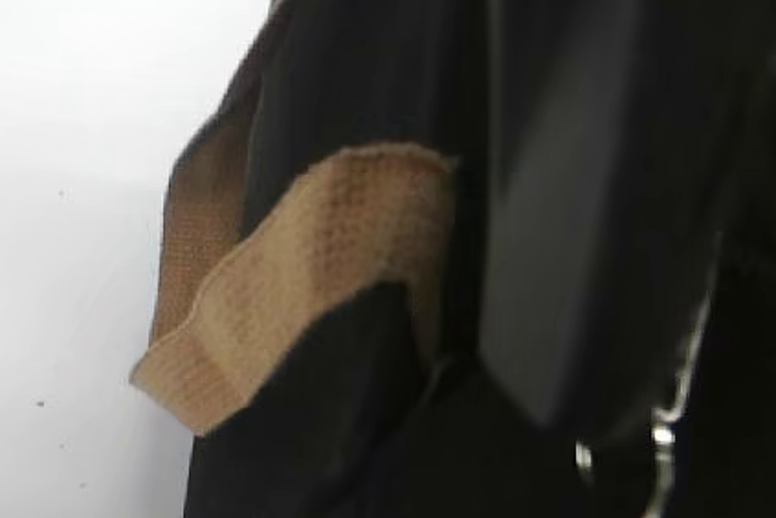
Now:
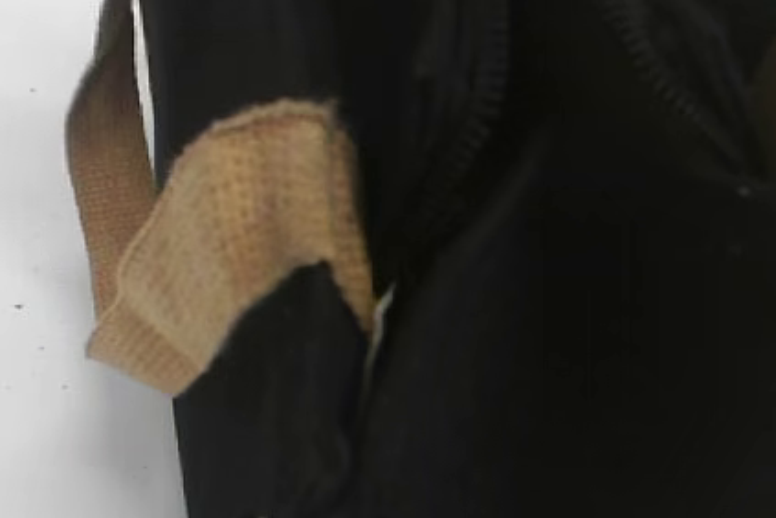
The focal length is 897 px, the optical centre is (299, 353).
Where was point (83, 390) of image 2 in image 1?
[110, 496]
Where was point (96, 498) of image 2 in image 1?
out of view
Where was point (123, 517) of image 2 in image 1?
out of view
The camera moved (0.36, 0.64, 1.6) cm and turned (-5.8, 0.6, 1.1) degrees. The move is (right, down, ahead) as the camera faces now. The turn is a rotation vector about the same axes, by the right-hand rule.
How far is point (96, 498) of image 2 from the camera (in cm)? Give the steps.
Match in image 1: out of view, so can't triangulate
Depth by eye ~ 26.8 cm
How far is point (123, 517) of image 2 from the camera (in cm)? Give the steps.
Match in image 1: out of view, so can't triangulate
Depth by eye ~ 26.4 cm
